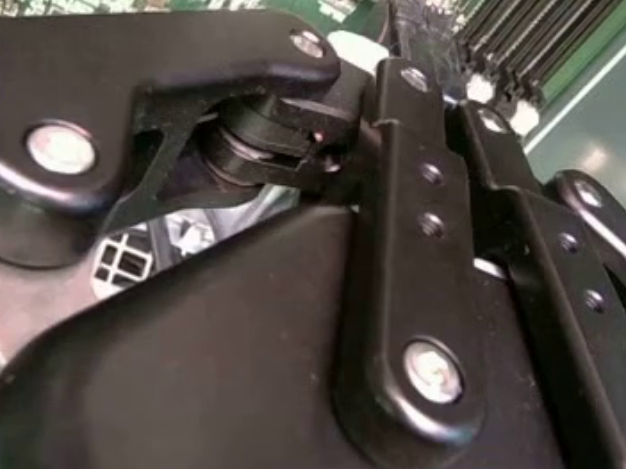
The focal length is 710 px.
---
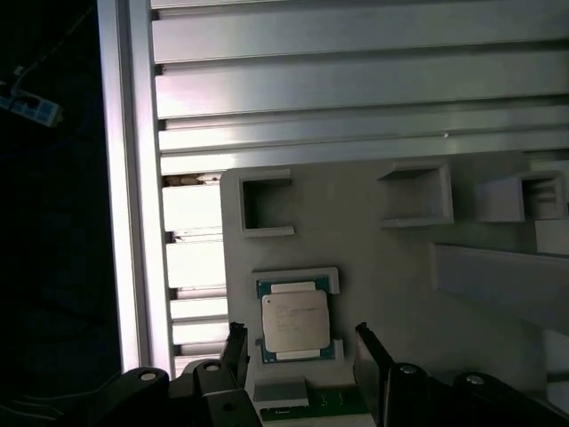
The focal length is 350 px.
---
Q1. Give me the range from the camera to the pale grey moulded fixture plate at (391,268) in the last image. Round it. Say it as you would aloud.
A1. twenty-four centimetres

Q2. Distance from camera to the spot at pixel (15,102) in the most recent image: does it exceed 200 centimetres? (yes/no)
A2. no

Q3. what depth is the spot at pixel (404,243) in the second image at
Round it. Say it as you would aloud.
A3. twenty-four centimetres

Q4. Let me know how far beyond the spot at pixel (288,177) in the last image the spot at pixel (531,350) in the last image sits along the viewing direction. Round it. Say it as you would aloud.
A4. four centimetres

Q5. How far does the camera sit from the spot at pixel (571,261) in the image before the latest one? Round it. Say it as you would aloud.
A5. ten centimetres

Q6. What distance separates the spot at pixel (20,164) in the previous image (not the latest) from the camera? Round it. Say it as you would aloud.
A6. seven centimetres

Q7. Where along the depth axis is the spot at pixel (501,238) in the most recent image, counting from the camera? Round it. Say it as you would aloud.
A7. twenty-four centimetres

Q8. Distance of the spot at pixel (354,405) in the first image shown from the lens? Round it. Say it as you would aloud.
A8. seven centimetres

